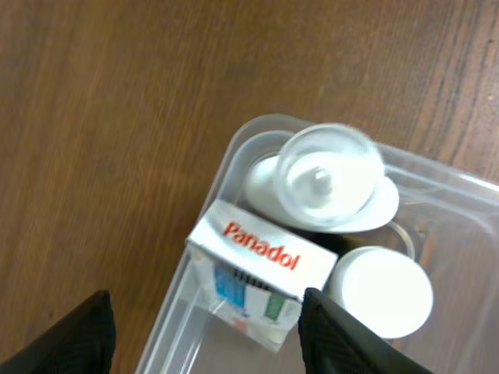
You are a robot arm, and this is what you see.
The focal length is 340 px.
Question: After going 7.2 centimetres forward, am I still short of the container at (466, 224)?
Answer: yes

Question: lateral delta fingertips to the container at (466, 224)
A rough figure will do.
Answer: right: 16 centimetres

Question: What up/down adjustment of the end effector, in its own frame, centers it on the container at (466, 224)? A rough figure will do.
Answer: down: 4 centimetres

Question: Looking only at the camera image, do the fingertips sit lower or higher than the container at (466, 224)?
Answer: lower

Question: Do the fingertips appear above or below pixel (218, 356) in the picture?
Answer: above

